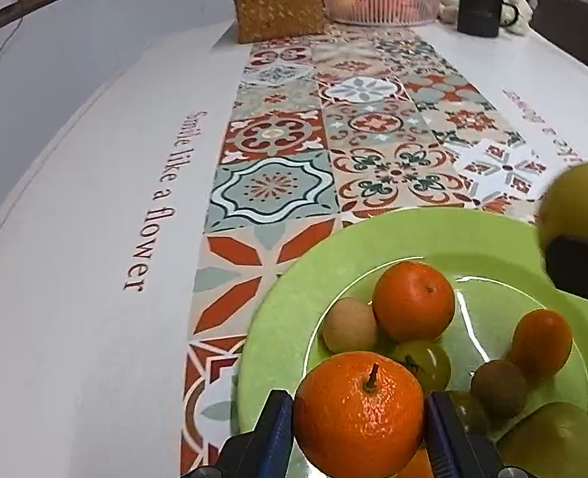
(1) Which is farther out, the surface at <519, 210> or the surface at <179, 386>? Reply in plain English.
Solution: The more distant is the surface at <519, 210>.
(2) Is it the case that the surface at <299, 247> is closer to the camera than the surface at <332, 304>?
Solution: no
(3) which one closer to camera, the surface at <65, 92> or the surface at <308, 68>? Reply in plain English.
Solution: It's the surface at <308, 68>.
